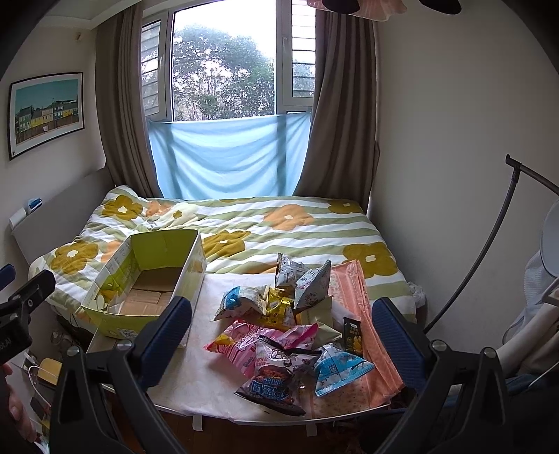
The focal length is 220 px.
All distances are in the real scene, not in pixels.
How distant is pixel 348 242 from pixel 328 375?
794mm

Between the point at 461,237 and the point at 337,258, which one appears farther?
the point at 337,258

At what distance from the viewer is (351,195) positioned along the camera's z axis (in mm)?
1575

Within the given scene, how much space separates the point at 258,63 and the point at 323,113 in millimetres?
650

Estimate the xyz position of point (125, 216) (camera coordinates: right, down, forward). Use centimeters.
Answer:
(-98.6, -14.4, 112.8)

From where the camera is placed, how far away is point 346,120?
131.5 cm

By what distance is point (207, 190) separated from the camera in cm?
167.7

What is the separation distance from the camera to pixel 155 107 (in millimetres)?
1302

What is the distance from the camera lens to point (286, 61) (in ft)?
3.887

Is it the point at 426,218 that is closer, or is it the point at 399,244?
the point at 426,218

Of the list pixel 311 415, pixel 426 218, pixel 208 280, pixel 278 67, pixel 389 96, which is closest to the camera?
pixel 311 415

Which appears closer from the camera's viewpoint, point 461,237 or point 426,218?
point 461,237

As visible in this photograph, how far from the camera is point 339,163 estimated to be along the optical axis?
148.7cm

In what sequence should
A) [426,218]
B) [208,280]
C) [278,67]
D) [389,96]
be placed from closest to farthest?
1. [208,280]
2. [426,218]
3. [389,96]
4. [278,67]

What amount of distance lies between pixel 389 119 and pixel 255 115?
98.0cm

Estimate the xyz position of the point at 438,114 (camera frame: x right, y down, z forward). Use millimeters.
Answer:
(710, -551, 630)

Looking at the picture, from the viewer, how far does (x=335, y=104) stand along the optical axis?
1.250 m

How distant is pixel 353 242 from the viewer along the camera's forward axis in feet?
3.325

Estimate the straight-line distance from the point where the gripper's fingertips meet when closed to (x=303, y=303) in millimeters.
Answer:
309

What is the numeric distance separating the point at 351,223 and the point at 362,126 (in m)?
0.765

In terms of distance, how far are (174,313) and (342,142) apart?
160.3 centimetres

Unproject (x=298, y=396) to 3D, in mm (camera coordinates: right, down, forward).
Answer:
(32, 254, 277)

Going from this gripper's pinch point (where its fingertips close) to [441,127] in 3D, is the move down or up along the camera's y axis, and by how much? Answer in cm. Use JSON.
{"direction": "up", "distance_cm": 52.3}

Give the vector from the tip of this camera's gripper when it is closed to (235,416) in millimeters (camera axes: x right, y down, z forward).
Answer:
(-77, 281, 149)

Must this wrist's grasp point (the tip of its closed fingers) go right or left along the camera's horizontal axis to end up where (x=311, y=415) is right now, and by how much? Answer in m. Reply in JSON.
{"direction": "right", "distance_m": 0.058}

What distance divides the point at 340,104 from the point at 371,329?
1469 mm

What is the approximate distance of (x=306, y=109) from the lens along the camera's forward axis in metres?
1.409
